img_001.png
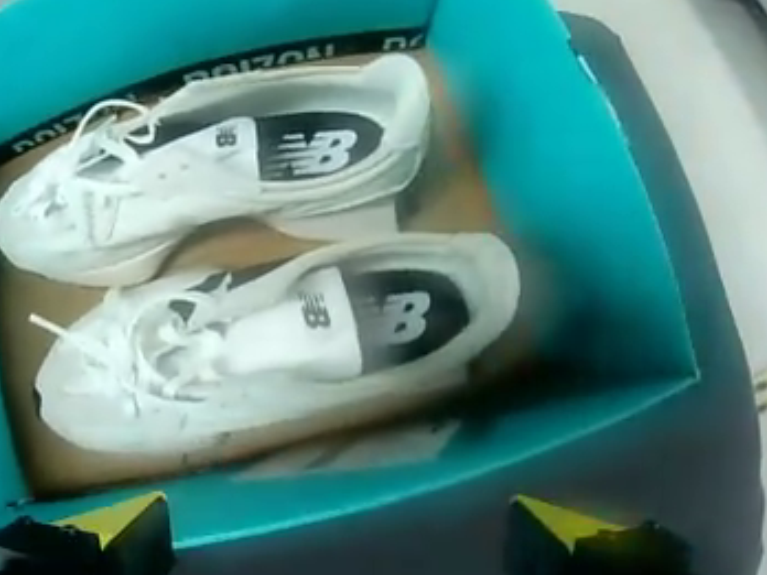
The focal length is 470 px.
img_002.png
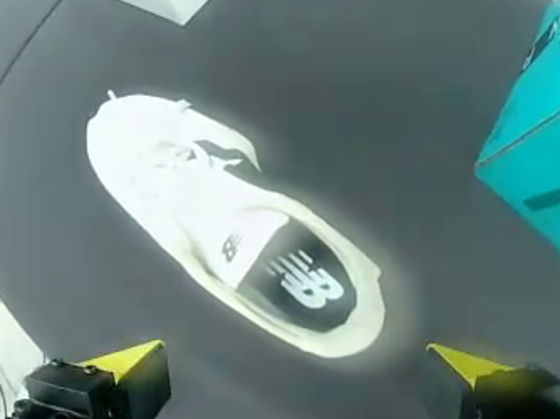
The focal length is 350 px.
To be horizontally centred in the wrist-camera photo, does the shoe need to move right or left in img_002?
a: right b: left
a

